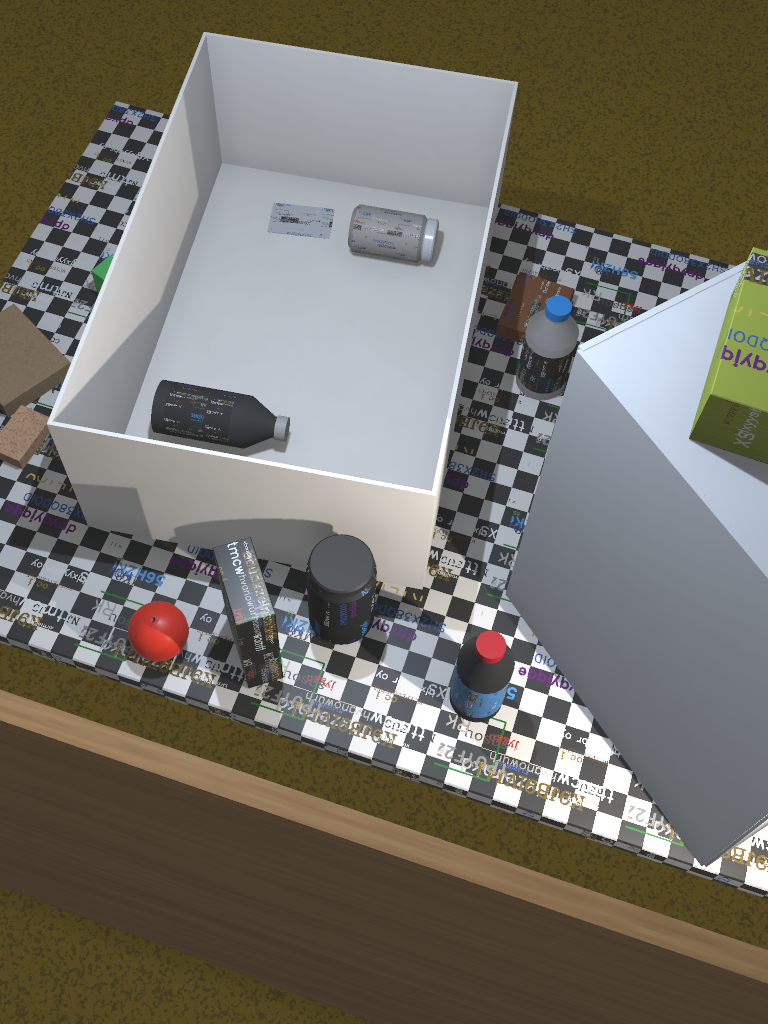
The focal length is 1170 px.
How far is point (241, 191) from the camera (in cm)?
162.8
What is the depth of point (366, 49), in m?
2.73
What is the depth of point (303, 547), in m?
1.31
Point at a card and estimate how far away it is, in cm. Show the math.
Pixel: (301, 220)
Opposite edges: (270, 217), (331, 224)
Size in pixels = sqrt((331 - 270)^2 + (224 - 217)^2) = 61 px
Actual size: about 8.4 cm
Distance = focal length * actual size / size in pixels = 1170 * 8.4 / 61 = 161.1 cm
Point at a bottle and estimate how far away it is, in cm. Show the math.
Pixel: (214, 416)
Opposite edges: (152, 404), (288, 429)
Size in pixels = sqrt((288 - 152)^2 + (429 - 404)^2) = 138 px
Actual size: about 16.3 cm
Distance = focal length * actual size / size in pixels = 1170 * 16.3 / 138 = 138.2 cm
